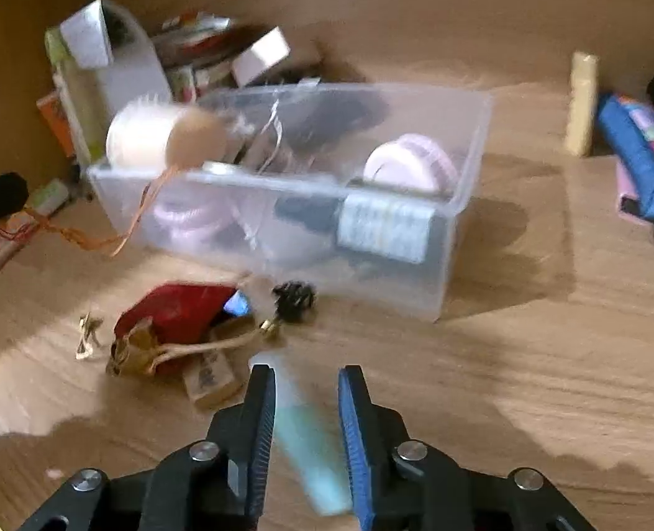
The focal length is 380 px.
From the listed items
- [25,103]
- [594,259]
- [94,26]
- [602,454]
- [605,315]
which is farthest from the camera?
[25,103]

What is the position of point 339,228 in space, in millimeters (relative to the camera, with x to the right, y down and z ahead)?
(6, -17, 178)

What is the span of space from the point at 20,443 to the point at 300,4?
0.47m

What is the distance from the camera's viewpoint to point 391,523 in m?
0.06

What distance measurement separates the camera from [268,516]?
0.13 m

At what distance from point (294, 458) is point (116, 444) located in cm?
9.2

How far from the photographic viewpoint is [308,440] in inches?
5.95

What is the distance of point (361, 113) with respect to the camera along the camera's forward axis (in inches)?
11.56

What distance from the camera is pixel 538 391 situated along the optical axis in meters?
0.15

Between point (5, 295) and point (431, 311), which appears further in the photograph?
point (5, 295)

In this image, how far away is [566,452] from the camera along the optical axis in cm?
12.4

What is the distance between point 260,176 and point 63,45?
1.229 ft

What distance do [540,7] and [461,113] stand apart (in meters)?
0.18

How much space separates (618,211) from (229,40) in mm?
399

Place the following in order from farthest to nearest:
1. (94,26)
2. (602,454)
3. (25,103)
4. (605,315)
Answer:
1. (25,103)
2. (94,26)
3. (605,315)
4. (602,454)

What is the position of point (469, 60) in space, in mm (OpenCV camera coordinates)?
(150, -213, 339)

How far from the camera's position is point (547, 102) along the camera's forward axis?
1.081ft

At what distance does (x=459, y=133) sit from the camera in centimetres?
26.6

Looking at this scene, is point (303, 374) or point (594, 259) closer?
point (303, 374)

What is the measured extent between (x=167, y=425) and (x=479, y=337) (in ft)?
0.52

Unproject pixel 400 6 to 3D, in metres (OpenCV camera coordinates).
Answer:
(0.080, -0.268, 0.326)

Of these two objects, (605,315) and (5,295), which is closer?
(605,315)

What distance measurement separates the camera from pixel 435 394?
0.16 metres
